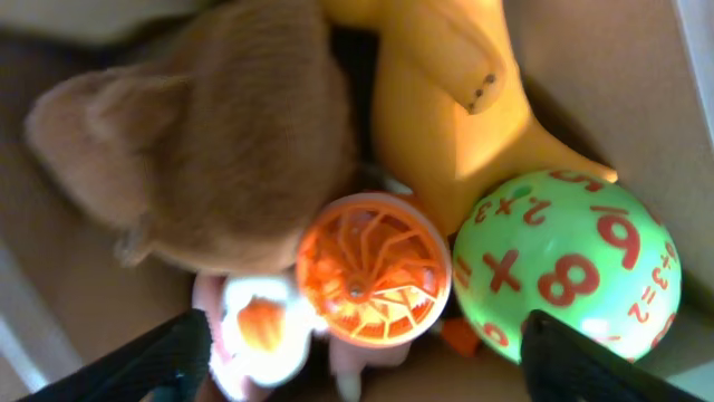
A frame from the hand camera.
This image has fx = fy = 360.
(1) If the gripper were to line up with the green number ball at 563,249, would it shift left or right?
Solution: right
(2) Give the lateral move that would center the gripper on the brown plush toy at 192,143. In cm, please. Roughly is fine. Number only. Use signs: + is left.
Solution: 4
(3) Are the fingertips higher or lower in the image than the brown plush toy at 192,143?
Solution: lower
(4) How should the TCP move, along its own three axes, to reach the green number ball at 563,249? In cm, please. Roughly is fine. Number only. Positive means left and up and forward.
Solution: -5, 2, 1
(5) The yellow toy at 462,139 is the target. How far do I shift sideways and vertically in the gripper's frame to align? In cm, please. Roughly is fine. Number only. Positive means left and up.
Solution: -3, 4
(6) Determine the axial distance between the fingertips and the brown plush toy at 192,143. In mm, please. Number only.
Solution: 24
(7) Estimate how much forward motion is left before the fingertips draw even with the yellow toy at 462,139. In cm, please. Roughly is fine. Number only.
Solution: 3
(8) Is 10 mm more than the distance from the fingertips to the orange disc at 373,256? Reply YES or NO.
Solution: NO
